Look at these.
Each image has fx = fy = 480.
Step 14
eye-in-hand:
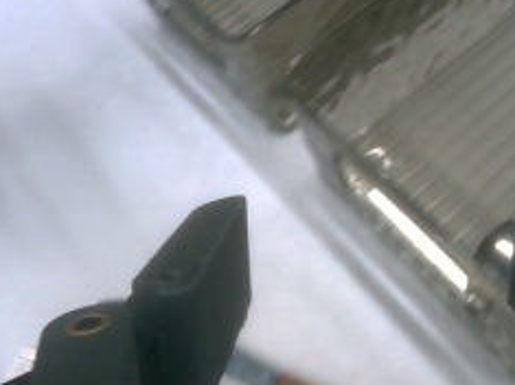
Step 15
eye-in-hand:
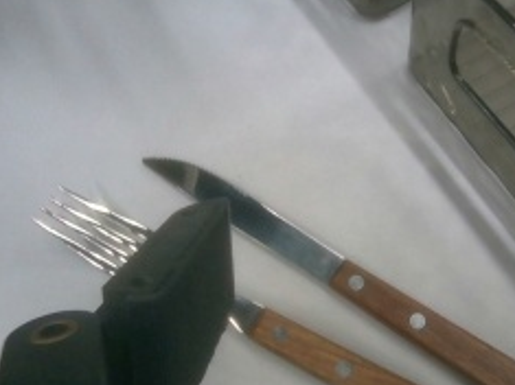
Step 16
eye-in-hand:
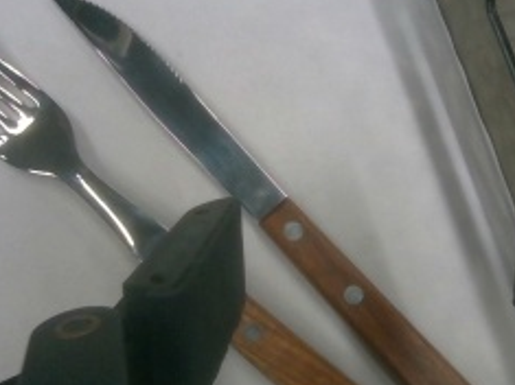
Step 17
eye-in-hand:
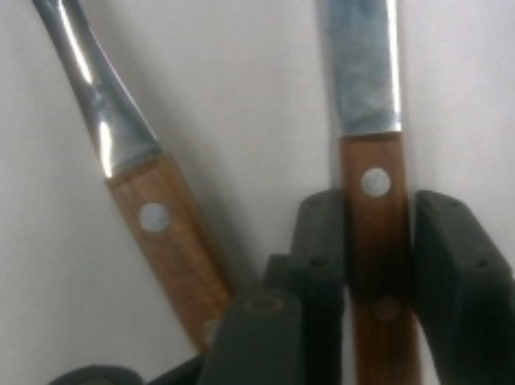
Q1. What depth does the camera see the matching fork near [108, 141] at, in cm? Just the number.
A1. 11

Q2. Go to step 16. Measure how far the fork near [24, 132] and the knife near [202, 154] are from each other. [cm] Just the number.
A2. 6

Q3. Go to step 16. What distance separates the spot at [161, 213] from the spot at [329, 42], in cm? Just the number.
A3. 8

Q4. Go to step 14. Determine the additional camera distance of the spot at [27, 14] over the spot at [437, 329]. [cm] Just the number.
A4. 20

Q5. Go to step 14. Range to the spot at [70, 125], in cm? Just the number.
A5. 33

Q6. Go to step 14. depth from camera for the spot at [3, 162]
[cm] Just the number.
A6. 33

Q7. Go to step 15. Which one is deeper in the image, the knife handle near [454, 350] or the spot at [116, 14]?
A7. spot at [116, 14]

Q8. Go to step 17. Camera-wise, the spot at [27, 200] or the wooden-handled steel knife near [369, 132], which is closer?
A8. wooden-handled steel knife near [369, 132]

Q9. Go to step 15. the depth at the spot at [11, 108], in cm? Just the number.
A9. 27

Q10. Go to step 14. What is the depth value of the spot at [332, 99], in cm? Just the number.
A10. 22

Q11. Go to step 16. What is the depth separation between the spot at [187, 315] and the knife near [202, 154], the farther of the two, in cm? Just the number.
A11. 9

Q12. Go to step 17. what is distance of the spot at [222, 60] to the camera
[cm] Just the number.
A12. 10

